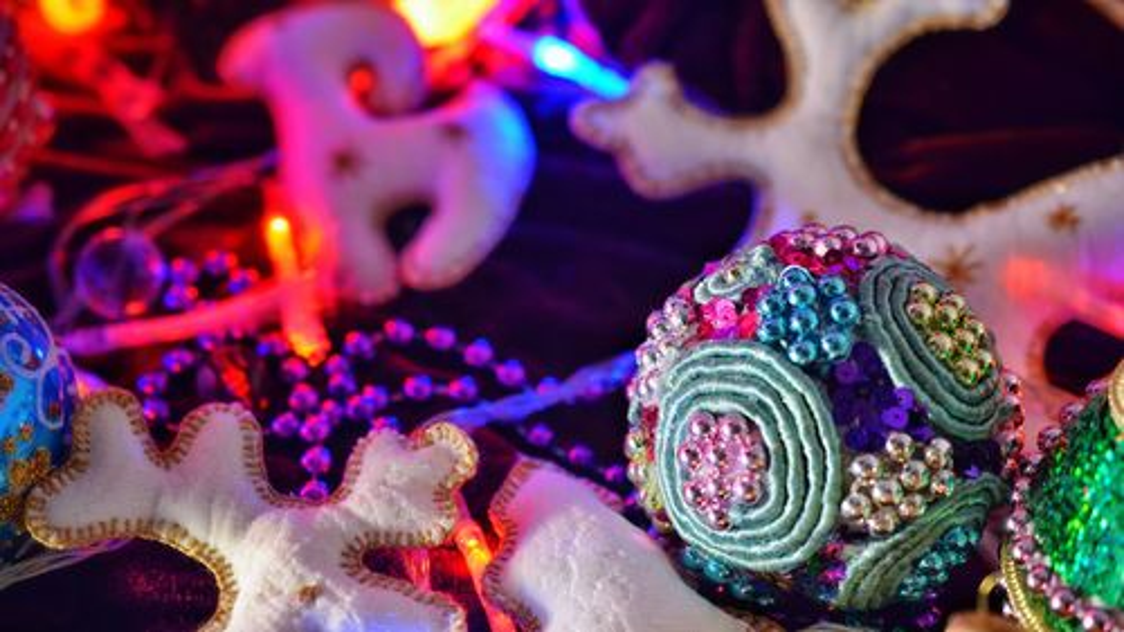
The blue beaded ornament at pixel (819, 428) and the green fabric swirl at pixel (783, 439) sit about 0.007 metres from each other.
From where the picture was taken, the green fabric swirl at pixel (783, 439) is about 0.453 metres away.
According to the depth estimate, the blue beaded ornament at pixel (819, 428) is 0.451 metres from the camera.
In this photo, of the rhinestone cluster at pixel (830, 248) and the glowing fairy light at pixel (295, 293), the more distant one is the glowing fairy light.
